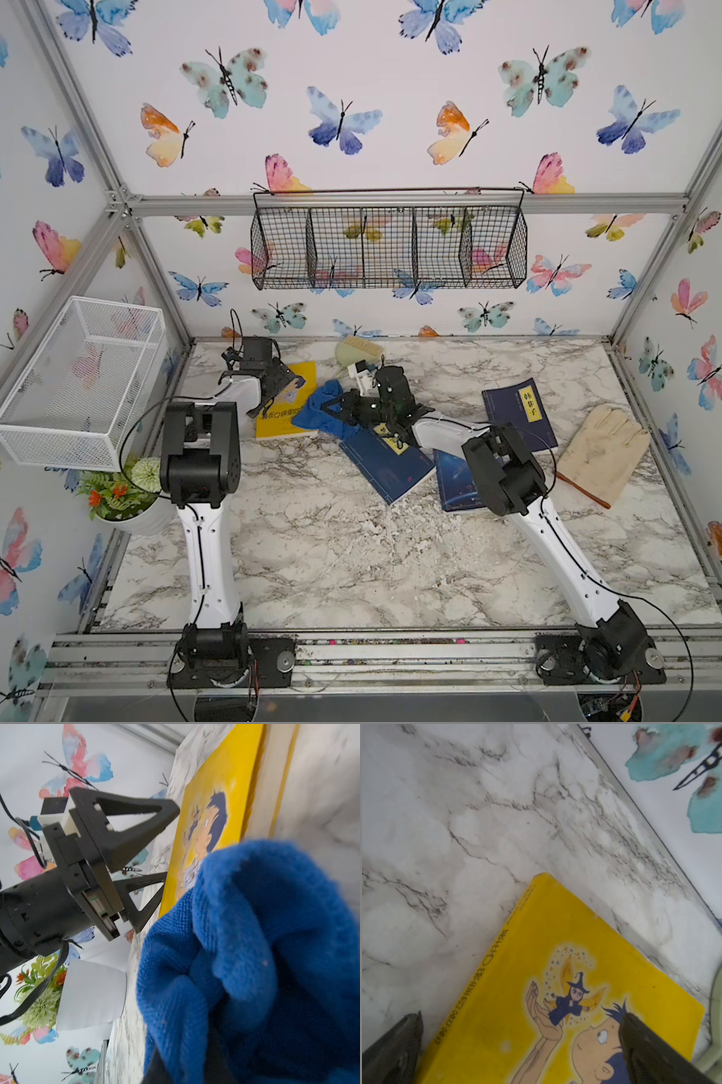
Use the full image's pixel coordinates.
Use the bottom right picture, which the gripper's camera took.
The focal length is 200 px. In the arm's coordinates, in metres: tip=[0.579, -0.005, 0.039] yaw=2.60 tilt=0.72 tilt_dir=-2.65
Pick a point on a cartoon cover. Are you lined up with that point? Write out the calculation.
Cartoon cover: at (493, 1020)
Where the gripper would land if lowered vertically: (503, 1009)
Error right in the picture ≈ -0.005 m
Error up in the picture ≈ -0.004 m
Picture right, in the arm's axes = (cos(yaw), sin(yaw)) = (cos(2.60), sin(2.60)) = (-0.857, 0.516)
Picture up, in the arm's axes = (-sin(yaw), cos(yaw)) = (-0.516, -0.857)
Move = error right × picture right + error up × picture up = -0.005 × (-0.857, 0.516) + (-0.004) × (-0.516, -0.857) = (0.006, 0.001) m
Target = tip + move = (0.579, -0.005) + (0.006, 0.001) = (0.585, -0.004) m
Length of the move = √(0.006² + 0.001²) = 0.006 m
Lined up (within 0.02 m)? 0.006 < 0.02, so yes
